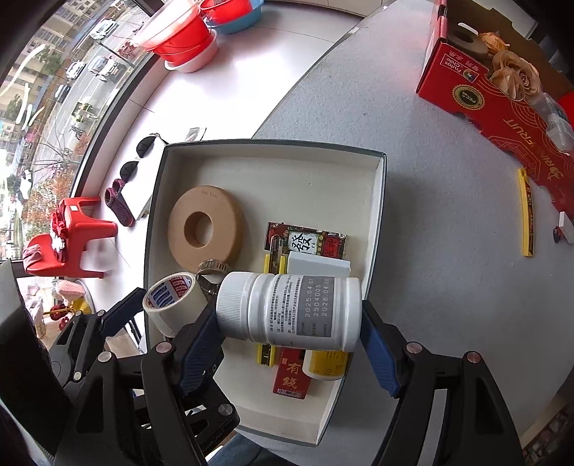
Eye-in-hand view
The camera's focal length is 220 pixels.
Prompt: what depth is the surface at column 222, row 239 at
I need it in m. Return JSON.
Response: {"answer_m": 0.184}

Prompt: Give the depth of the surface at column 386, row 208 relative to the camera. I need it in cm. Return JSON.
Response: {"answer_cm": 17.9}

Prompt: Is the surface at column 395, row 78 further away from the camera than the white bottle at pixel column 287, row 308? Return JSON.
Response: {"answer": true}

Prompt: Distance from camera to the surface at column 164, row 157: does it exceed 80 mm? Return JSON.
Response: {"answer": true}

